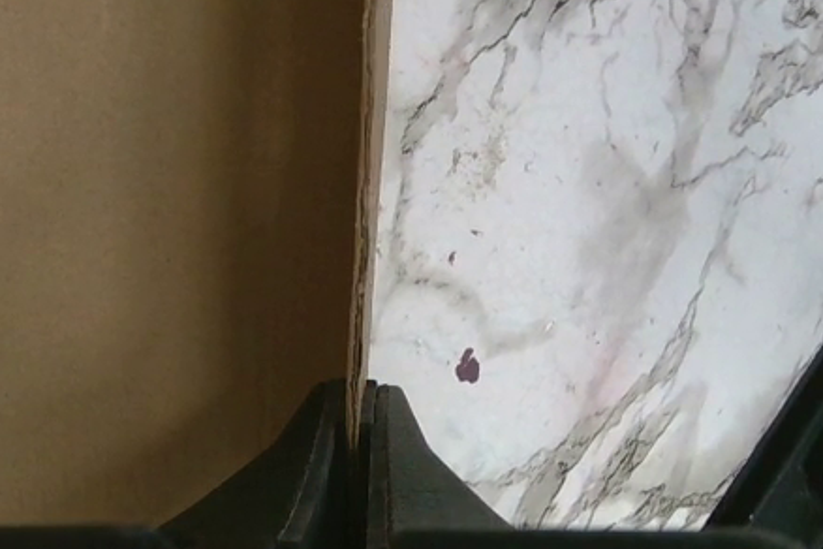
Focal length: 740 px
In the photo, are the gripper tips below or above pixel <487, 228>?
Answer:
In the photo, the gripper tips are below pixel <487, 228>.
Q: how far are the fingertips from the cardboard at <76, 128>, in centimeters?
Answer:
About 7.3 centimeters from the cardboard at <76, 128>.
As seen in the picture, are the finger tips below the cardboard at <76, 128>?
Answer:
Yes.
